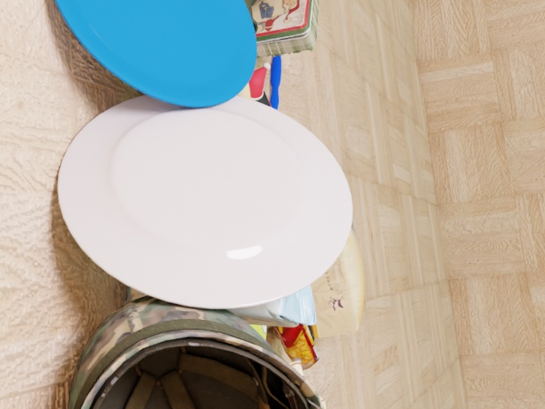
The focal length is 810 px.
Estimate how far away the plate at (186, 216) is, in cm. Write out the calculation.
Endpoints: (58, 203), (353, 203)
True size ~ 24.1 cm
Size in the image = 353 - 58 = 295 px
Depth = focal length * true size / size in the image = 810 * 24.1 / 295 = 66.2 cm
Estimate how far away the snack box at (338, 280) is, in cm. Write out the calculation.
Endpoints: (351, 230), (358, 330)
True size ~ 14.7 cm
Size in the image = sqrt((358 - 351)**2 + (330 - 230)**2) = 100 px
Depth = focal length * true size / size in the image = 810 * 14.7 / 100 = 119.1 cm
